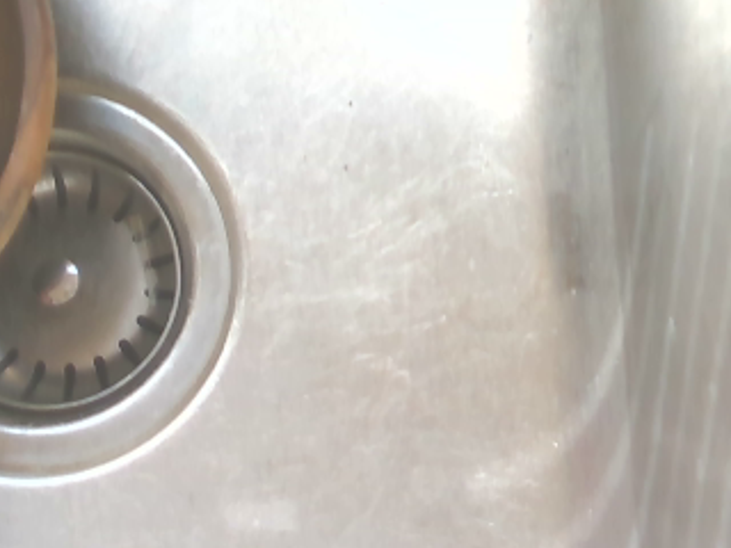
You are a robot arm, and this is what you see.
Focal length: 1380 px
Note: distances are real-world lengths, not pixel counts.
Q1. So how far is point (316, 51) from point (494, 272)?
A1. 8.1 centimetres

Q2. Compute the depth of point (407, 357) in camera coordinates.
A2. 39.0 centimetres

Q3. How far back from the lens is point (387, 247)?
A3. 39.1 centimetres

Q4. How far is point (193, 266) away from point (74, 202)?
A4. 4.1 centimetres

